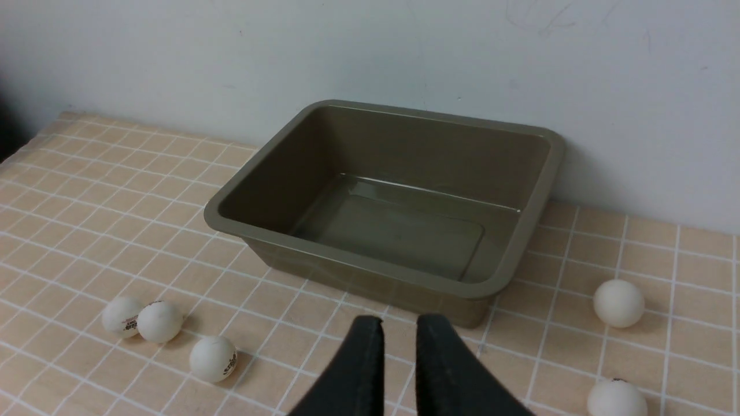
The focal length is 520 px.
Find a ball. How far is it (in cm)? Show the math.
Position in the image: (617, 296)
Endpoints: (619, 279), (619, 327)
Size in pixels = 327 - 279 = 48 px
Physical size ≈ 4.0 cm
Depth = focal length × physical size / size in pixels = 520 × 4.0 / 48 = 43.3 cm
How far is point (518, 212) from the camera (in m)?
0.58
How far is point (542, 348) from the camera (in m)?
0.45
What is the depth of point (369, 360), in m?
0.09
